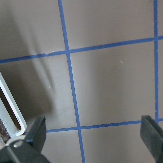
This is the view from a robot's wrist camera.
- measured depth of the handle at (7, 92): 12.1 in
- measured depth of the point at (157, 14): 15.7 in
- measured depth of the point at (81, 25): 16.3 in
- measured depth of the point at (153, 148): 4.6 in
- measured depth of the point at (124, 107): 18.5 in
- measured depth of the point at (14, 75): 18.0 in
